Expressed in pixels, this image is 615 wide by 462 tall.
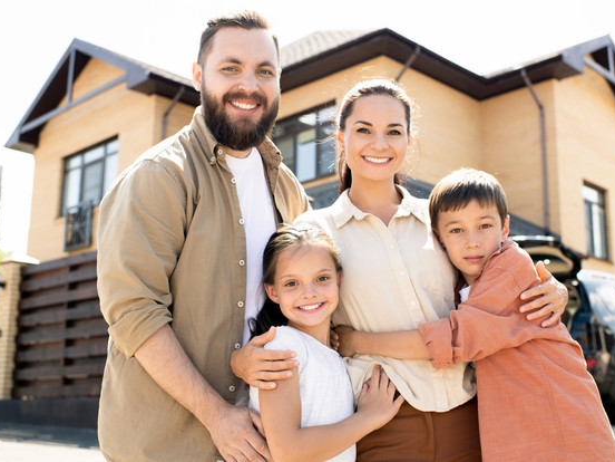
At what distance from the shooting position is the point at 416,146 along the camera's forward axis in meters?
3.38

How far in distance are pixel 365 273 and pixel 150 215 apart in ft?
2.73

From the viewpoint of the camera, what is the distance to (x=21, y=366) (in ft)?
42.9

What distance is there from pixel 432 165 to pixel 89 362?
25.9 ft

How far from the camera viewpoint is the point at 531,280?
8.37ft

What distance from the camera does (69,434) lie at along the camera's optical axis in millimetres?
10502

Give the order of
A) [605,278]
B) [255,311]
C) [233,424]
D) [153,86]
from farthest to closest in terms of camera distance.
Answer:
1. [153,86]
2. [605,278]
3. [255,311]
4. [233,424]

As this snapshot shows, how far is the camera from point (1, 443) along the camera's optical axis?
988 cm

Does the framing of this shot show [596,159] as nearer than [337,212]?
No

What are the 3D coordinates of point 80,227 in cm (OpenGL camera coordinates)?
(-591, 10, -1820)

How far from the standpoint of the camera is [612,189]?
17.1 m

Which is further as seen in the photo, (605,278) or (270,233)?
(605,278)

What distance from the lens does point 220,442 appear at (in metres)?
2.22

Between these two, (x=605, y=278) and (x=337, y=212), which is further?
(x=605, y=278)

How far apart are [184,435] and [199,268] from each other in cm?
57

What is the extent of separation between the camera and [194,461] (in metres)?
2.32

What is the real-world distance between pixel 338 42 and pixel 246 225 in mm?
12704

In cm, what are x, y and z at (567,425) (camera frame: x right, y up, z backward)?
(91, -68, -233)

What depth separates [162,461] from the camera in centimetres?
230

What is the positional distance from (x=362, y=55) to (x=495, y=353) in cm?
1204

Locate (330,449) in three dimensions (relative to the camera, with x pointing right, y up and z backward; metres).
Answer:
(0.08, -0.71, -2.23)

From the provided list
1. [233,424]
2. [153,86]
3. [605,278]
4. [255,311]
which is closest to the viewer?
[233,424]

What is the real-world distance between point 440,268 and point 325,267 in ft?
1.69
